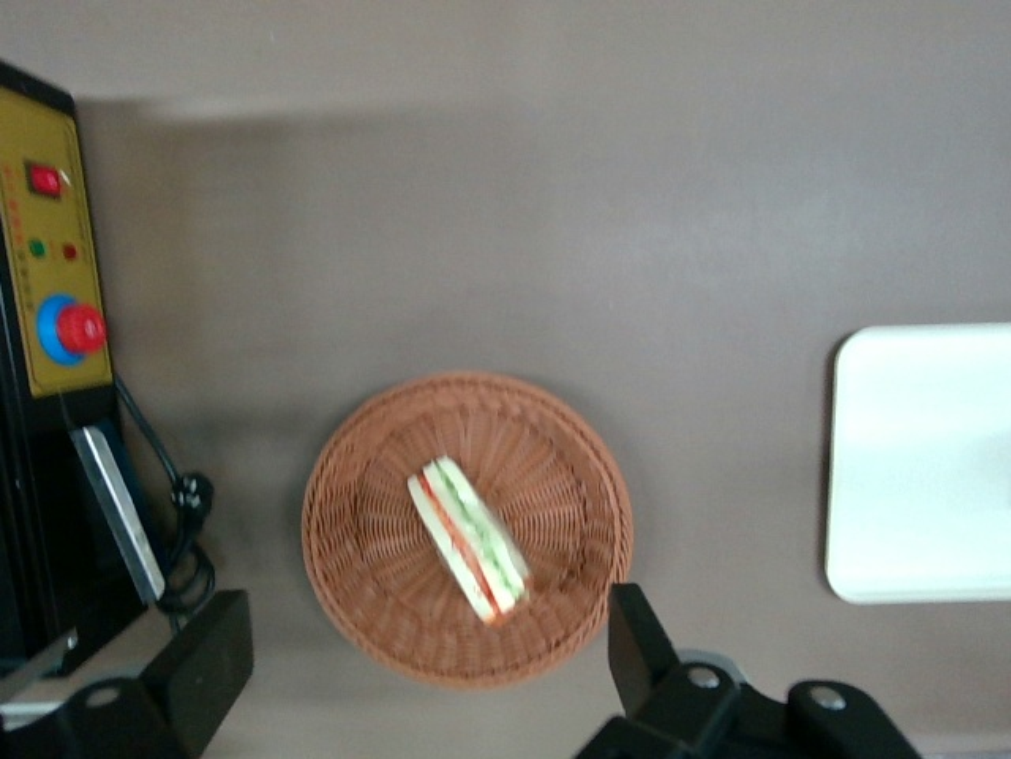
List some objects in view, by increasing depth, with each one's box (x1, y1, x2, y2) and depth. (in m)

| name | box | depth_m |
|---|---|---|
| black yellow control box | [0, 63, 139, 672] | 0.457 |
| sandwich | [408, 457, 531, 625] | 0.489 |
| white tray | [826, 324, 1011, 604] | 0.575 |
| brown wicker basket | [302, 373, 632, 688] | 0.580 |

